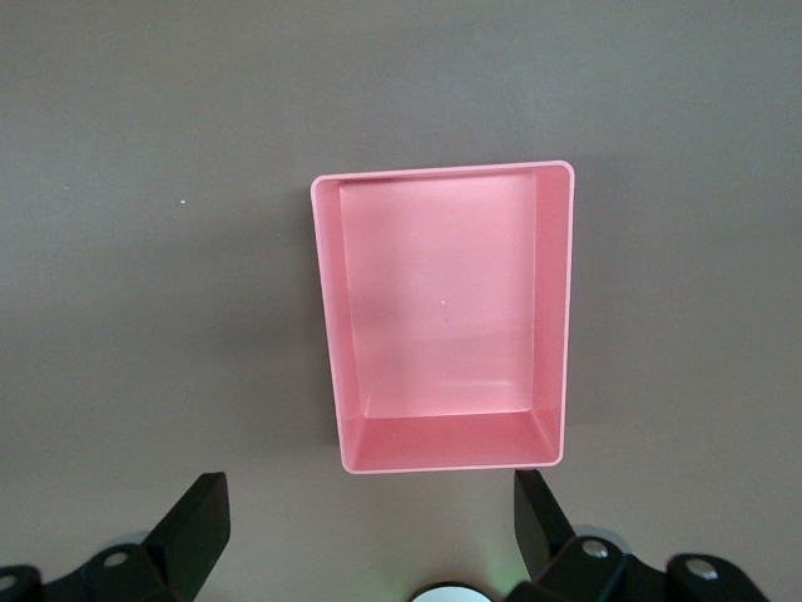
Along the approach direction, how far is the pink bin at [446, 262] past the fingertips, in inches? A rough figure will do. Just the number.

16

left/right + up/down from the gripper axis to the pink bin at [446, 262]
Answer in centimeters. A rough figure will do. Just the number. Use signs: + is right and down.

(6, -6)

